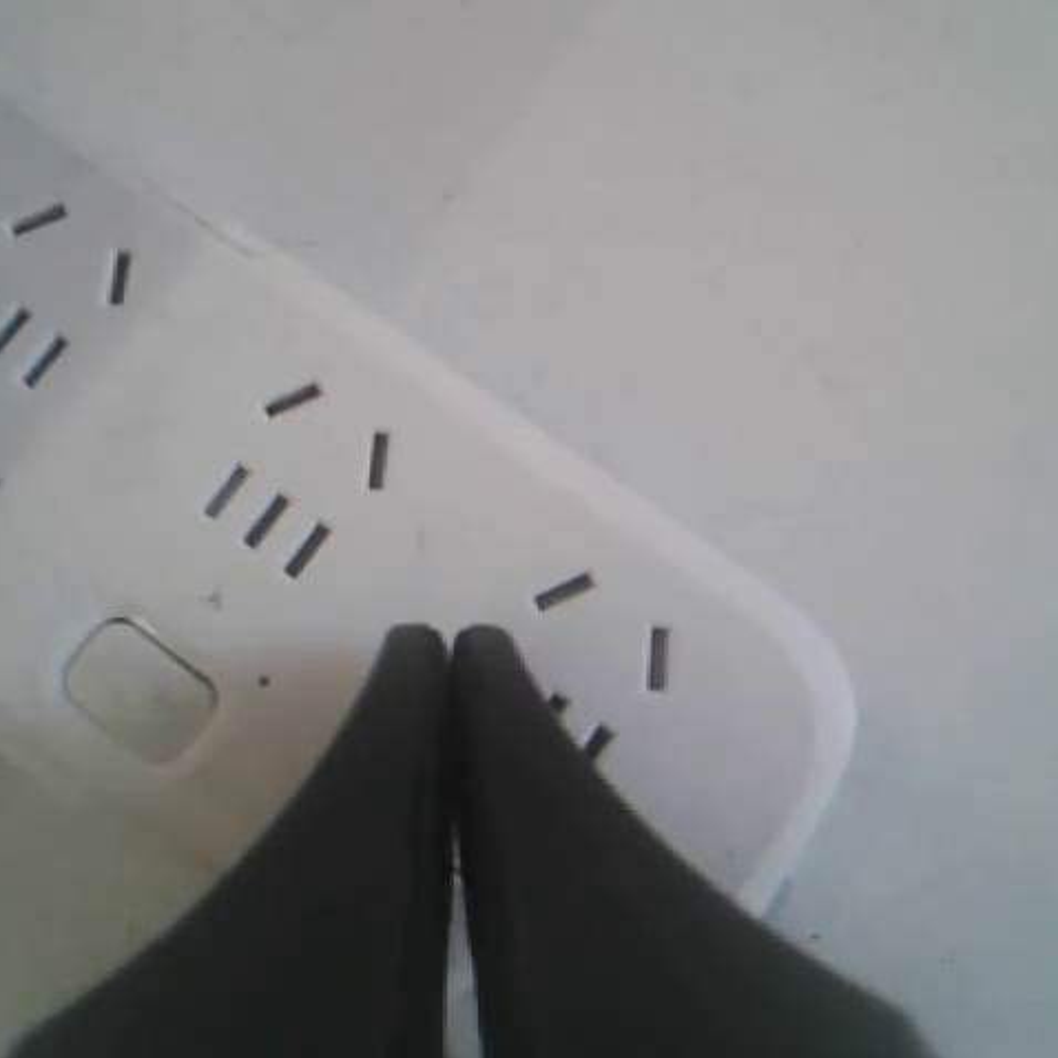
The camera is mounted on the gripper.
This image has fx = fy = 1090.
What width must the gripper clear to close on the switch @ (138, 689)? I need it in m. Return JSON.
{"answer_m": 0.013}
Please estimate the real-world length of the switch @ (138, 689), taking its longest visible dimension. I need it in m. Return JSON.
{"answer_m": 0.019}
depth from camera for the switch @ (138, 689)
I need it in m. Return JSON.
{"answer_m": 0.135}
